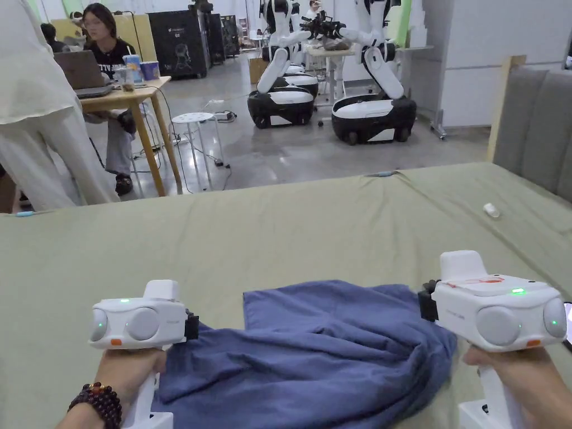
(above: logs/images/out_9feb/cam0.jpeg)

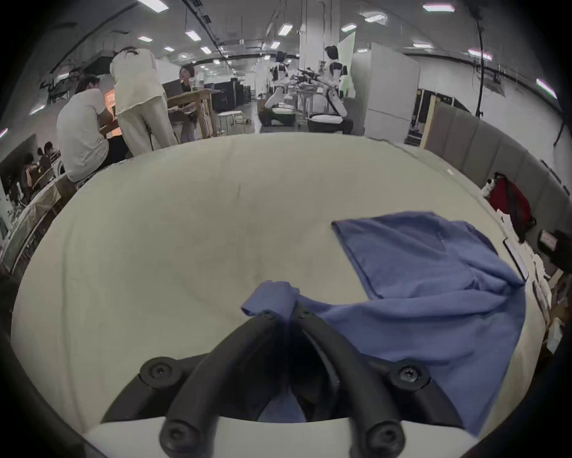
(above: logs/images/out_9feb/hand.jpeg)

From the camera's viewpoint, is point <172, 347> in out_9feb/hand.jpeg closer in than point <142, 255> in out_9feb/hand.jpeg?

Yes.

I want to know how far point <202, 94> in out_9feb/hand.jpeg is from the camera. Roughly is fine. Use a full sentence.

Relative to the camera, point <202, 94> in out_9feb/hand.jpeg sits at a depth of 1.01 meters.

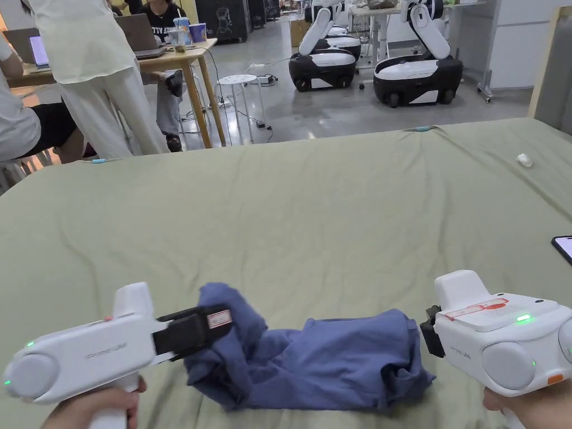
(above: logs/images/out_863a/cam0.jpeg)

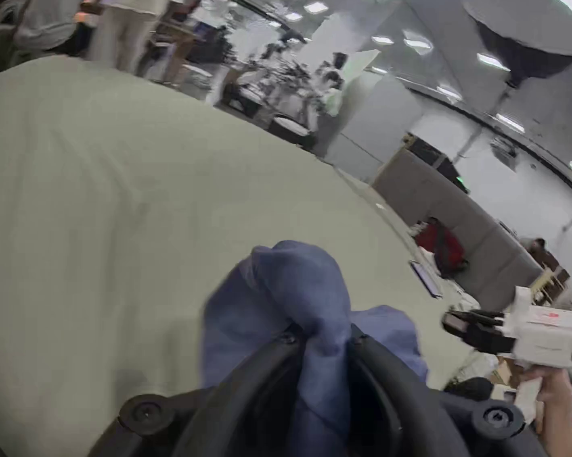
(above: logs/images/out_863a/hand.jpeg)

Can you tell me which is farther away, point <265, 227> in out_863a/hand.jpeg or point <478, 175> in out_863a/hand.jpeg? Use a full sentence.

Of the two, point <265, 227> in out_863a/hand.jpeg and point <478, 175> in out_863a/hand.jpeg, the farther is point <478, 175> in out_863a/hand.jpeg.

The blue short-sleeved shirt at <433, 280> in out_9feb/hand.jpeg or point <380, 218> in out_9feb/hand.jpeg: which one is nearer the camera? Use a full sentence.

Of the two, the blue short-sleeved shirt at <433, 280> in out_9feb/hand.jpeg and point <380, 218> in out_9feb/hand.jpeg, the one nearest the camera is the blue short-sleeved shirt at <433, 280> in out_9feb/hand.jpeg.

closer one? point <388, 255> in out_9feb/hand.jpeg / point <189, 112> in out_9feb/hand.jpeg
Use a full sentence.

Of point <388, 255> in out_9feb/hand.jpeg and point <189, 112> in out_9feb/hand.jpeg, the shallower in depth is point <388, 255> in out_9feb/hand.jpeg.

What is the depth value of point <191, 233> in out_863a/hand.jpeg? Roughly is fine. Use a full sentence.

The camera sees point <191, 233> in out_863a/hand.jpeg at a depth of 0.31 meters.

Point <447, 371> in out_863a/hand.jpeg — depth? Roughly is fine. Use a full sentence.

The range from the camera to point <447, 371> in out_863a/hand.jpeg is 0.34 meters.

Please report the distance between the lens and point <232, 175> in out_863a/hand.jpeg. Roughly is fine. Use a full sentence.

From where the picture was taken, point <232, 175> in out_863a/hand.jpeg is about 0.51 meters away.

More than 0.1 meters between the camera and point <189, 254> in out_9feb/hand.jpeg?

Yes.

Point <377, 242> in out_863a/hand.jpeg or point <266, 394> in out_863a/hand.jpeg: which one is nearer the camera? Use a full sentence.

Of point <377, 242> in out_863a/hand.jpeg and point <266, 394> in out_863a/hand.jpeg, the lower depth value goes to point <266, 394> in out_863a/hand.jpeg.

